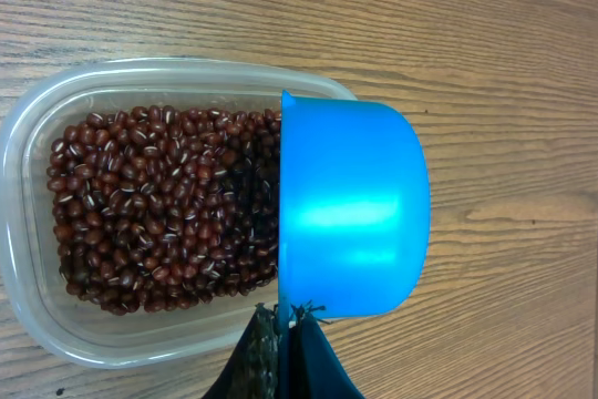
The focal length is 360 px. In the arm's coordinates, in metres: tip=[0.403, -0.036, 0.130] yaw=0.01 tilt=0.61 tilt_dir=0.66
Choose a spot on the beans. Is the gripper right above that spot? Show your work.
Beans: pixel (152, 205)
Going straight down, the gripper lands at: (208, 261)
Offset right in the image ≈ -0.023 m
Offset up in the image ≈ 0.026 m
Image right, in the arm's axes = (cos(yaw), sin(yaw)) = (cos(0.01), sin(0.01)) = (1.000, 0.010)
Image up, in the arm's axes = (-sin(yaw), cos(yaw)) = (-0.010, 1.000)
Move = offset right × image right + offset up × image up = -0.023 × (1.000, 0.010) + 0.026 × (-0.010, 1.000) = (-0.023, 0.026) m
Goal = tip + move = (0.403, -0.036) + (-0.023, 0.026) = (0.380, -0.010) m
Length of the move = √((-0.023)² + 0.026²) = 0.035 m
Lined up (within 0.02 m)? 0.035 ≥ 0.02, so no
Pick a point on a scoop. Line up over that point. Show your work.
Scoop: pixel (351, 205)
Going straight down, the gripper lands at: (208, 261)
Offset right in the image ≈ 0.019 m
Offset up in the image ≈ 0.032 m
Image right, in the arm's axes = (cos(yaw), sin(yaw)) = (cos(0.01), sin(0.01)) = (1.000, 0.010)
Image up, in the arm's axes = (-sin(yaw), cos(yaw)) = (-0.010, 1.000)
Move = offset right × image right + offset up × image up = 0.019 × (1.000, 0.010) + 0.032 × (-0.010, 1.000) = (0.019, 0.032) m
Goal = tip + move = (0.403, -0.036) + (0.019, 0.032) = (0.422, -0.004) m
Length of the move = √(0.019² + 0.032²) = 0.037 m
Already lined up (within 0.02 m)? 0.037 ≥ 0.02, so no
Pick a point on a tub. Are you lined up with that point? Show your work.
Tub: pixel (19, 167)
Going straight down, the gripper lands at: (208, 261)
Offset right in the image ≈ -0.067 m
Offset up in the image ≈ 0.042 m
Image right, in the arm's axes = (cos(yaw), sin(yaw)) = (cos(0.01), sin(0.01)) = (1.000, 0.010)
Image up, in the arm's axes = (-sin(yaw), cos(yaw)) = (-0.010, 1.000)
Move = offset right × image right + offset up × image up = -0.067 × (1.000, 0.010) + 0.042 × (-0.010, 1.000) = (-0.067, 0.041) m
Goal = tip + move = (0.403, -0.036) + (-0.067, 0.041) = (0.336, 0.005) m
Length of the move = √((-0.067)² + 0.041²) = 0.079 m
Lined up (within 0.02 m)? 0.079 ≥ 0.02, so no
